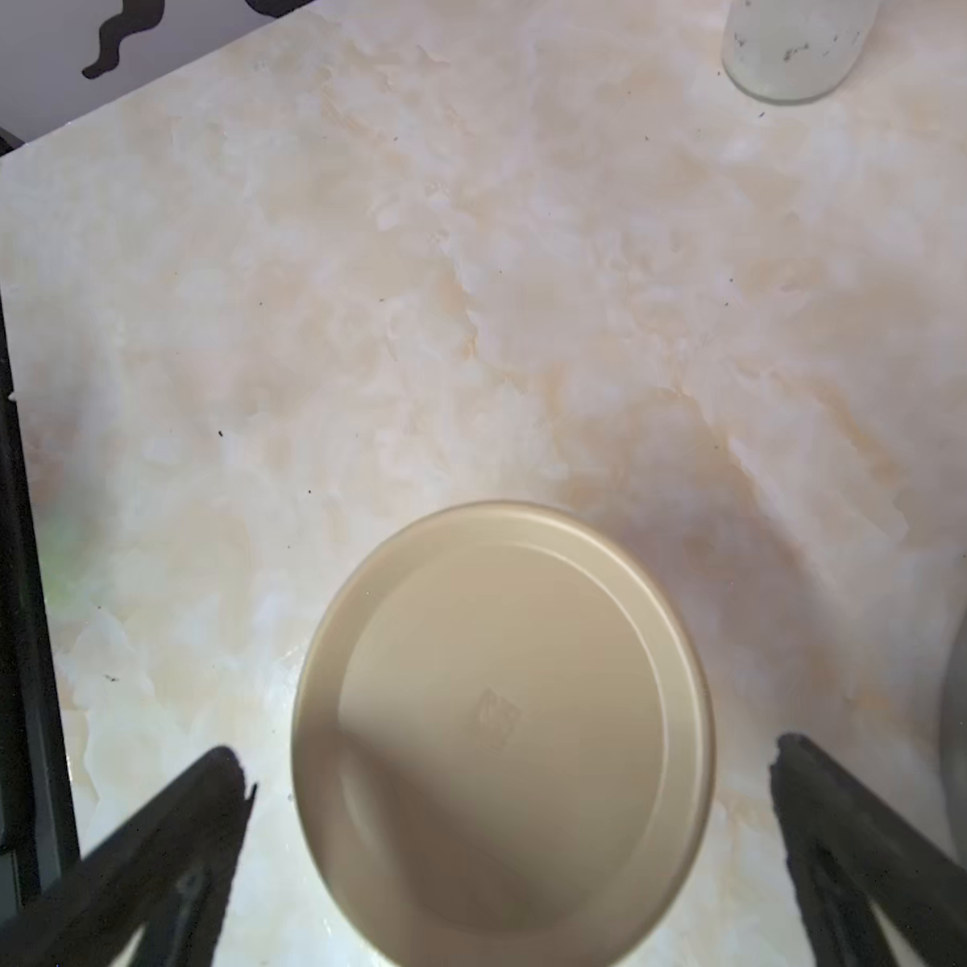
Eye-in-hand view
in-plane offset from the tool axis to the beige lid:
2 mm to the left, 5 mm up.
the beige lid depth along approach from the gripper tips:
7 mm.
